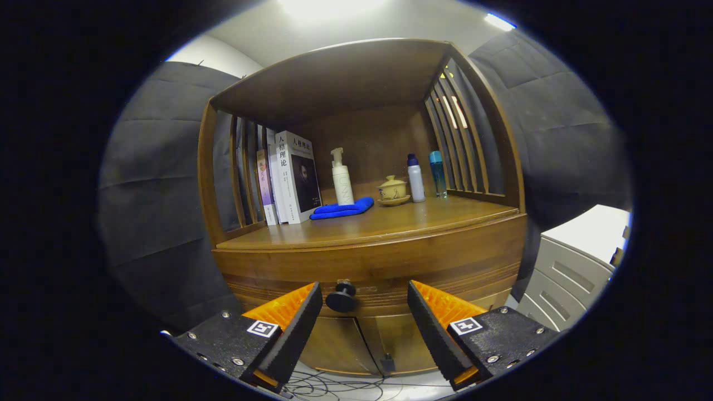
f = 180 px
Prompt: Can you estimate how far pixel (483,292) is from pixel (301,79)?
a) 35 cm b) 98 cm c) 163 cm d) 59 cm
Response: d) 59 cm

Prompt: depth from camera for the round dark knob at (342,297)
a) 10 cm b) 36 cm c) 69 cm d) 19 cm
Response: d) 19 cm

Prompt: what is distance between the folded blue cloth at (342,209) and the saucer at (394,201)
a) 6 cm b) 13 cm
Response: b) 13 cm

